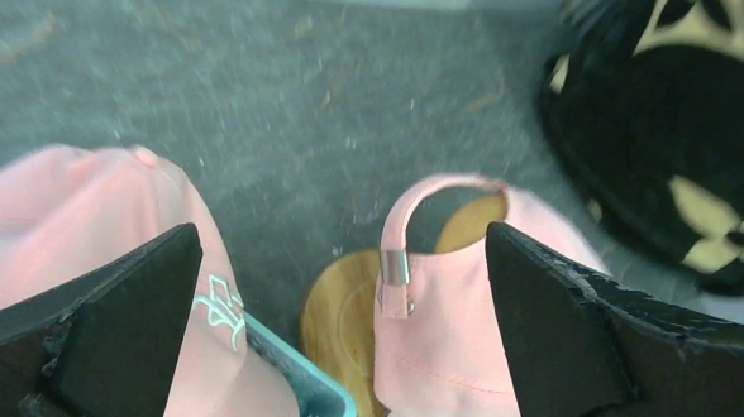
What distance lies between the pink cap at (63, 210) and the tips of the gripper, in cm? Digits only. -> 14.4
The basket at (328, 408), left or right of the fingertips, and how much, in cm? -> left by 1.3
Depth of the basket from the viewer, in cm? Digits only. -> 37.6
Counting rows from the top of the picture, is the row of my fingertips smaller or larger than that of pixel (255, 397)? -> smaller
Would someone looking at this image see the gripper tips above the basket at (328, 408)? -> yes
